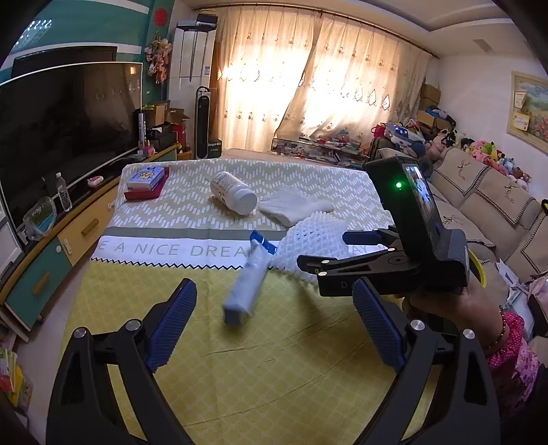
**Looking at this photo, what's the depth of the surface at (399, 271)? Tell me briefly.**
The estimated depth of the surface at (399, 271) from the camera is 13.0 cm.

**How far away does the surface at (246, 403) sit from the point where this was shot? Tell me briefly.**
From where the picture was taken, the surface at (246, 403) is about 12.4 cm away.

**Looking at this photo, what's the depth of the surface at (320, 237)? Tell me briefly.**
From where the picture was taken, the surface at (320, 237) is about 27.4 cm away.

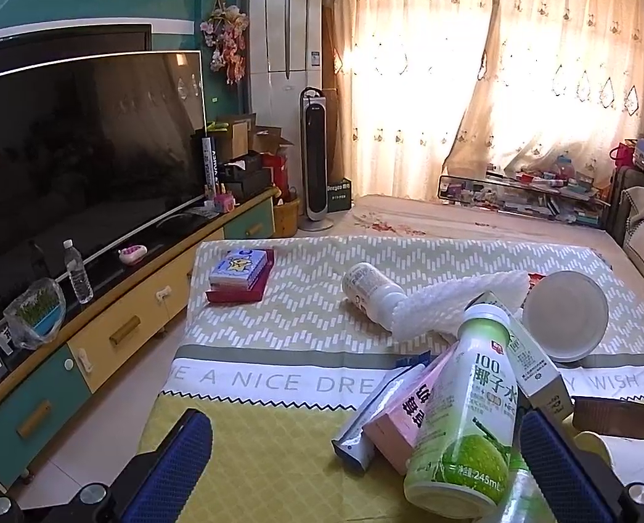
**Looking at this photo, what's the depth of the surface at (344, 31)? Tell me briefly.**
The estimated depth of the surface at (344, 31) from the camera is 264.2 cm.

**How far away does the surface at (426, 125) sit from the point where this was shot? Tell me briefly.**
From where the picture was taken, the surface at (426, 125) is about 278.7 cm away.

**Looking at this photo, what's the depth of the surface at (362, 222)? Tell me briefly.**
From where the picture was taken, the surface at (362, 222) is about 228.5 cm away.

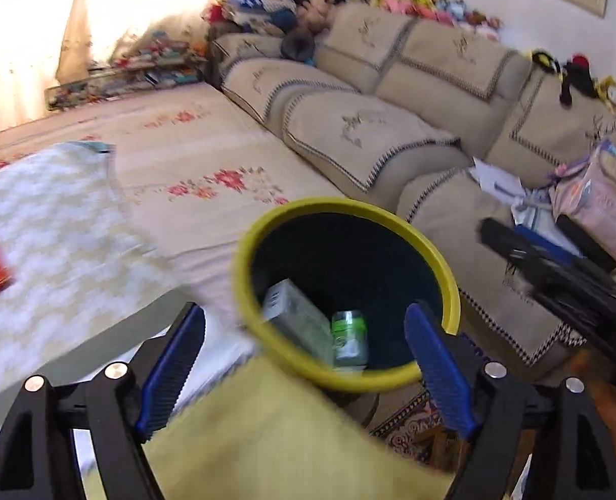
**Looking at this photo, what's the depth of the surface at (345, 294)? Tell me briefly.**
The estimated depth of the surface at (345, 294) from the camera is 42.5 cm.

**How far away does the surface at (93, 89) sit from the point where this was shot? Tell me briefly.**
From where the picture was taken, the surface at (93, 89) is about 168.9 cm away.

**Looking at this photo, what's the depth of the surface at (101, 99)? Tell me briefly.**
From where the picture was taken, the surface at (101, 99) is about 172.3 cm away.

